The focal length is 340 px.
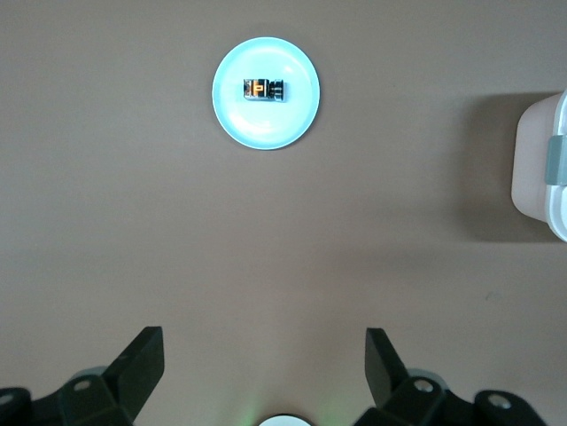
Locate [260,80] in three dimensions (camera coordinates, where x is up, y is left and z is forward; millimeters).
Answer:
(225, 43, 565)

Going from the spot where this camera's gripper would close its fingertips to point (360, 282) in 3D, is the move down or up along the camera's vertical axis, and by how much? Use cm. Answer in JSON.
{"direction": "down", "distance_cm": 6.2}

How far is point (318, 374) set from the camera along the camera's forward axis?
68.6cm

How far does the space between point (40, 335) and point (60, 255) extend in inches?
7.41

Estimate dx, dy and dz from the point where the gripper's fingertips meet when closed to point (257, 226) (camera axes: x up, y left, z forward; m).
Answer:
(0.044, 0.044, 0.479)

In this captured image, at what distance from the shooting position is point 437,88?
581mm

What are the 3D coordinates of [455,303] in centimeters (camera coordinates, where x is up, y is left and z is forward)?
(-16.2, -31.9, 64.2)

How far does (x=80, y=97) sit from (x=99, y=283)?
0.359 meters

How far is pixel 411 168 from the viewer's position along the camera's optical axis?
1.989 ft

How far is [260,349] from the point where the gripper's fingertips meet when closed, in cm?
56.0

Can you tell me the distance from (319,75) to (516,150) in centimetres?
35.6

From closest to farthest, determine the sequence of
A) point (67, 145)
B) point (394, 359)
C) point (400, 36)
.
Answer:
point (394, 359), point (400, 36), point (67, 145)

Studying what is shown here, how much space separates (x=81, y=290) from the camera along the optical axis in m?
0.691

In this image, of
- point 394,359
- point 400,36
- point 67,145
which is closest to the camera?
point 394,359

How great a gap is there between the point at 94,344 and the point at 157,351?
0.694m

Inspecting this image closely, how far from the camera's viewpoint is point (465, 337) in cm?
65.2

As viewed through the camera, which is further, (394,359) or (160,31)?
(160,31)

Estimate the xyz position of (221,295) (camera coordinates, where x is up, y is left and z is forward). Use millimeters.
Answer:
(-154, 126, 671)

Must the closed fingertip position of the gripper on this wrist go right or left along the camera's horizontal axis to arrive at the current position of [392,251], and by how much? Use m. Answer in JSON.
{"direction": "right", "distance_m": 0.205}

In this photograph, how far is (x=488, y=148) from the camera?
1.940 ft

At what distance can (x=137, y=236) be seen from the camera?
0.663 m

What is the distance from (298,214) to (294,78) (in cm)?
23.7

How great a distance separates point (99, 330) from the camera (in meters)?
0.703

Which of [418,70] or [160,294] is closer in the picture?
[418,70]

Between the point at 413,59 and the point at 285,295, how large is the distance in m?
0.475

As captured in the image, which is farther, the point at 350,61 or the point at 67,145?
the point at 67,145

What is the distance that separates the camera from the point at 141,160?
2.092 ft
